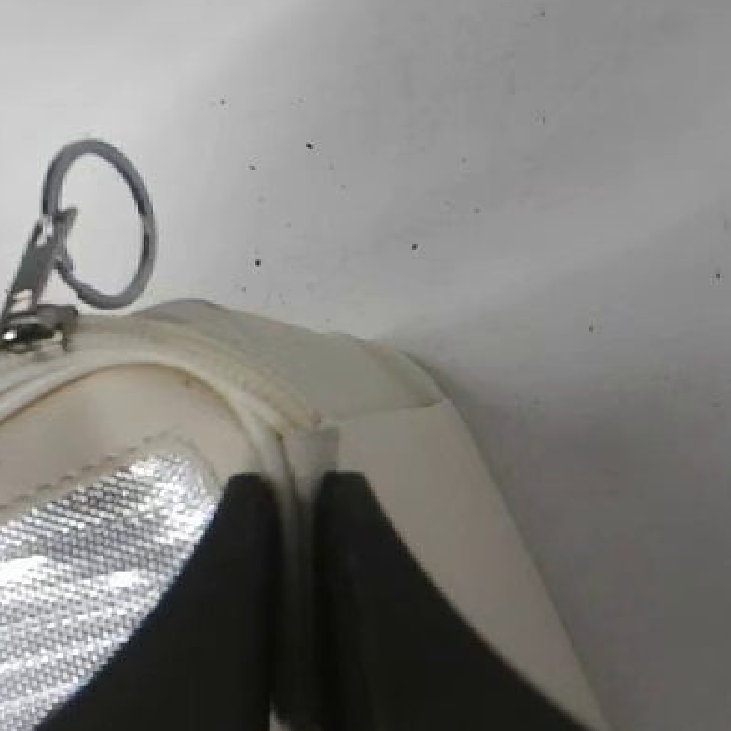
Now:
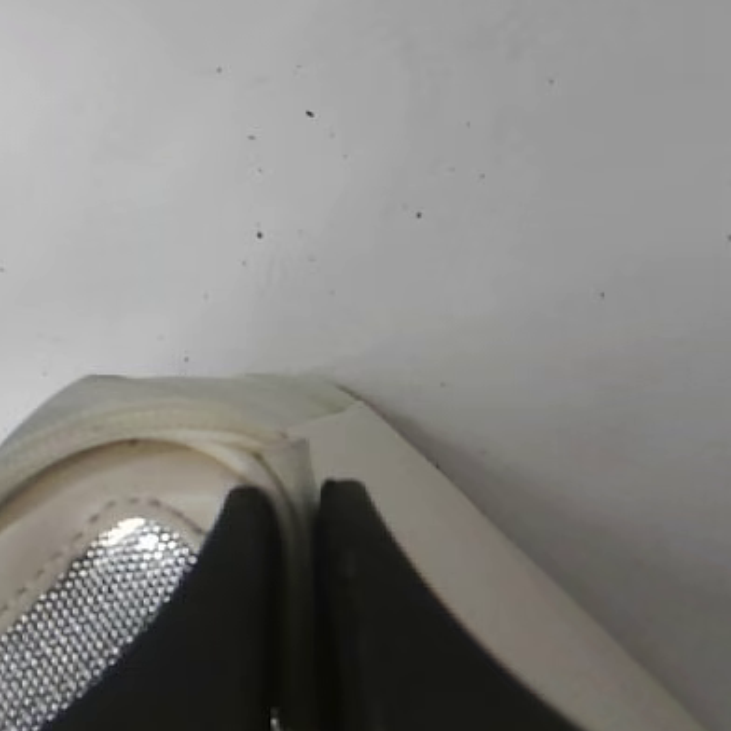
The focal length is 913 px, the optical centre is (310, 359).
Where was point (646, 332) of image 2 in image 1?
[653, 374]
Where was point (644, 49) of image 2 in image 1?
[661, 93]
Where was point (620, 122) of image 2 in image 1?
[634, 163]
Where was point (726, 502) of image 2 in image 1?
[728, 549]
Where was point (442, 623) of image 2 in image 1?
on the gripper
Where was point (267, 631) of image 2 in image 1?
on the gripper
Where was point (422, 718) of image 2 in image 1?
on the gripper
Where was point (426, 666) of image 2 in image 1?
on the gripper
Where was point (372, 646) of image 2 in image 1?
on the gripper
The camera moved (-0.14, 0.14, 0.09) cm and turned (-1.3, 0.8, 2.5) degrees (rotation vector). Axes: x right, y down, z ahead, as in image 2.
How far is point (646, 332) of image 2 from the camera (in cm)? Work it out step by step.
Same point in image 1: (653, 374)
Lens distortion: small
Without the rotation = (653, 374) rotated by (1.3, -0.8, -2.5) degrees = (638, 339)
Parallax in x = 638 − 646 = -8 px, too small to triangulate
Depth ≈ 22.5 cm
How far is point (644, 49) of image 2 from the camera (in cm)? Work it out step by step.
Same point in image 1: (661, 93)
Lens distortion: small
Without the rotation = (661, 93) rotated by (1.3, -0.8, -2.5) degrees = (636, 57)
Parallax in x = 636 − 644 = -8 px, too small to triangulate
Depth ≈ 22.2 cm
